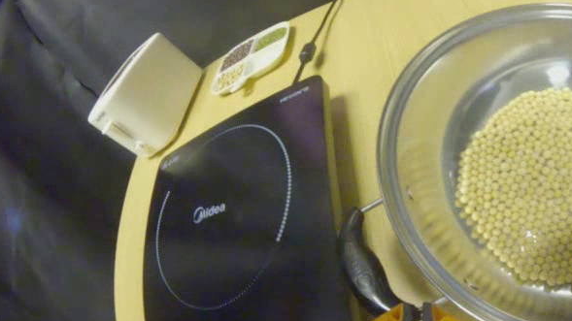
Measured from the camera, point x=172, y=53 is 56.1 cm away.
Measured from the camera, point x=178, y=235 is 30.9 cm away.
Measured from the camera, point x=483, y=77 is 20.6 cm away.
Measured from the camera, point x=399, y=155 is 18.6 cm away.
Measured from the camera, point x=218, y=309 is 22.9 cm away.
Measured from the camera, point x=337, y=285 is 18.2 cm away.
